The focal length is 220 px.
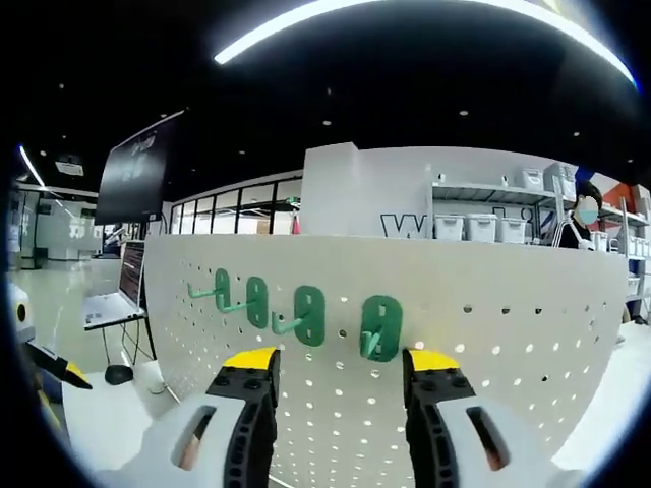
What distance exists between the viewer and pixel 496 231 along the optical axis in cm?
163.4

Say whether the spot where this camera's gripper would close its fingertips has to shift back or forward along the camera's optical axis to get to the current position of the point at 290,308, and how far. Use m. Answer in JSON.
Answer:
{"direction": "forward", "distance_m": 0.027}

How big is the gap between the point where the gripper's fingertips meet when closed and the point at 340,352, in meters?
0.021

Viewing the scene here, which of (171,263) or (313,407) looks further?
(171,263)

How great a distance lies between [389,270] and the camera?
0.415 feet

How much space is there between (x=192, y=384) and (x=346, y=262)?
342 mm

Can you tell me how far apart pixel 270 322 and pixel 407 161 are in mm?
2805

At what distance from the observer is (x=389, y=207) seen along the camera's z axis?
259.2 cm

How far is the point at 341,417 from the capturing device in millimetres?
136

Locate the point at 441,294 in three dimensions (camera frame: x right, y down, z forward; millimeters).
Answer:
(61, 26, 113)

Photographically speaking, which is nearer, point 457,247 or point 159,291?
point 457,247

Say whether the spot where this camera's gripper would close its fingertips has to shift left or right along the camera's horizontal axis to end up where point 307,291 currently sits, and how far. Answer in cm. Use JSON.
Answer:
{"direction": "left", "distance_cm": 3.2}

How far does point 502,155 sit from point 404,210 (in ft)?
5.315

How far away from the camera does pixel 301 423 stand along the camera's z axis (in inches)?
5.98

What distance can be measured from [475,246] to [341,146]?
298.2cm

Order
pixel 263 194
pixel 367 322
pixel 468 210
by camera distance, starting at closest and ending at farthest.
pixel 367 322, pixel 468 210, pixel 263 194

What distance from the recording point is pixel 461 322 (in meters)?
0.107

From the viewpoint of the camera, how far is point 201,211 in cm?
486.7

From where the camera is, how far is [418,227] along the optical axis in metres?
2.447

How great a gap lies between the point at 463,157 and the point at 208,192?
552.2 centimetres

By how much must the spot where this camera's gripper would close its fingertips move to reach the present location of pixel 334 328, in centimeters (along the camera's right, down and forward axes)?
(-1.4, -0.1, 1.3)

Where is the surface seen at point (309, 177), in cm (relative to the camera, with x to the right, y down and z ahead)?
(-39.0, -101.2, 286.5)

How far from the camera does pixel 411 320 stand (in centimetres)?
12.0

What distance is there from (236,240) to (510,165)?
10.130 feet

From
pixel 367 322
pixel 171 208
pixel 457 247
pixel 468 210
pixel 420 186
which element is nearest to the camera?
pixel 457 247

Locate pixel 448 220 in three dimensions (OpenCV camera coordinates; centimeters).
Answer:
(100.6, -27.3, 177.3)

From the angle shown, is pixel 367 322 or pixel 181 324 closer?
pixel 367 322
